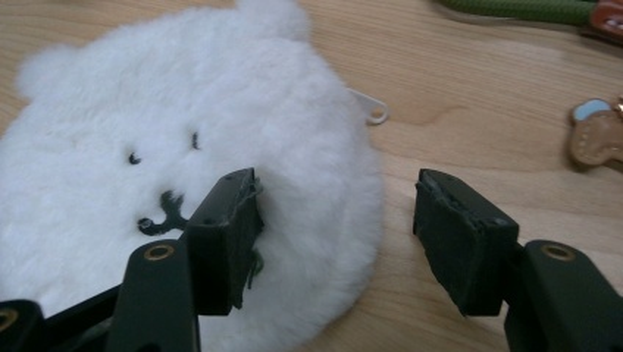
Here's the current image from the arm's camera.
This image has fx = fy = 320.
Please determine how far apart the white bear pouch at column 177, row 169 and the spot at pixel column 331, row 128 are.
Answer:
Around 48 millimetres.
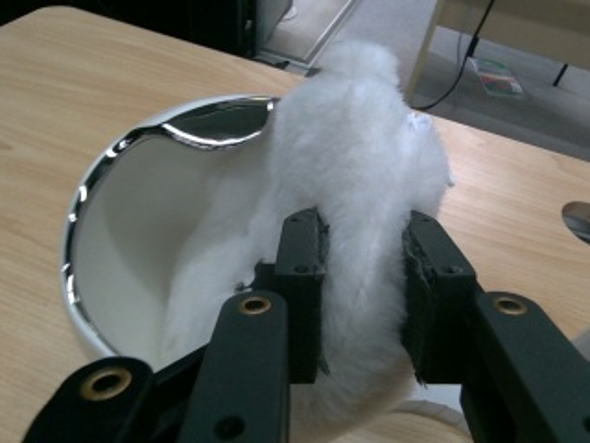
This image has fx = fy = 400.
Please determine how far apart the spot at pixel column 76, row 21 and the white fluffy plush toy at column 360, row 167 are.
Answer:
Around 440 millimetres.
